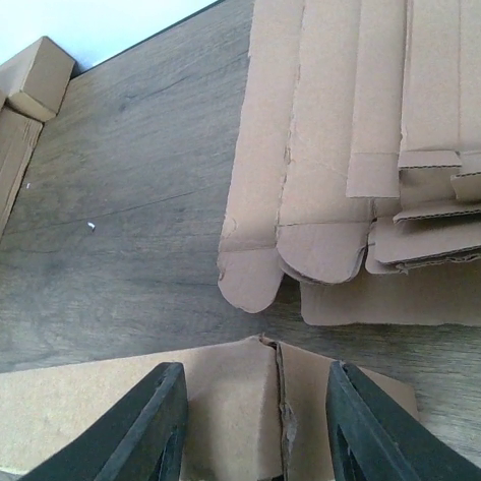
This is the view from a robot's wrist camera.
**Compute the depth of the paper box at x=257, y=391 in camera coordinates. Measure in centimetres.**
Roughly 8.5 cm

